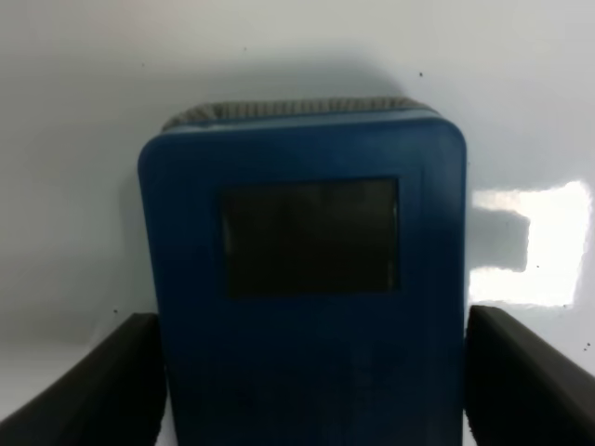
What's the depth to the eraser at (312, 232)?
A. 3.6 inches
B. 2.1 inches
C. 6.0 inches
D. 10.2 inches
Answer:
A
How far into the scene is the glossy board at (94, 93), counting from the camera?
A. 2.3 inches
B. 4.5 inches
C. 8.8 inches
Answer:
B
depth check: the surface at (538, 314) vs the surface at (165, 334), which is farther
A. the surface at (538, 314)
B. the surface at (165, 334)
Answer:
A
